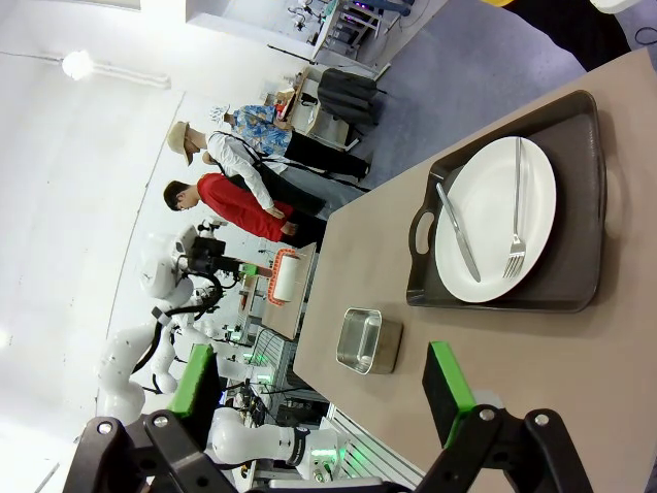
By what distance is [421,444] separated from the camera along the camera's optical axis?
53.0cm

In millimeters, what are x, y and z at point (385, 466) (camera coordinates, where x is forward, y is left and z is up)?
(820, -142, -550)

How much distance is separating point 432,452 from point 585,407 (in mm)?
269

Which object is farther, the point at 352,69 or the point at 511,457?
the point at 352,69

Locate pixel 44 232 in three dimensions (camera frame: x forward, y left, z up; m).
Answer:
(3.548, 3.362, 0.180)

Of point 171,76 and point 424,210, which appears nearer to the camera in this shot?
point 424,210

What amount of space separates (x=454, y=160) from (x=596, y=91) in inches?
12.09

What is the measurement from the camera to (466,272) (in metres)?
0.551

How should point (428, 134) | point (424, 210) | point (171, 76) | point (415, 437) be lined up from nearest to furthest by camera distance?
point (415, 437) < point (424, 210) < point (428, 134) < point (171, 76)

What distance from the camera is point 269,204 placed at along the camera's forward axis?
2100mm

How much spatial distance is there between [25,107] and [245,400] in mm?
4496

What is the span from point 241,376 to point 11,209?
373.2 centimetres

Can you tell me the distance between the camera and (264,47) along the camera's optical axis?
148.41 inches

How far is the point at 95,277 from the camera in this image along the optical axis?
3.784m

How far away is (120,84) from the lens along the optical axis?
3.981 m

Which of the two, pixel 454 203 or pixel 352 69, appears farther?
pixel 352 69

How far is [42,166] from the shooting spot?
11.648 ft

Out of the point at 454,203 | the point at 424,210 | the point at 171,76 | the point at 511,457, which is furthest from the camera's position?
the point at 171,76

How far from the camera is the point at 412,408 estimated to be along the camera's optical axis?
58.9 centimetres

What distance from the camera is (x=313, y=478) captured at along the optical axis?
100.6 cm

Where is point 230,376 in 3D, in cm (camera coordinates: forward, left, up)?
(213.7, 59.7, -79.2)

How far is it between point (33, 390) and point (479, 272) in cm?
503.7

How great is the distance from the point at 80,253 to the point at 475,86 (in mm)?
4314
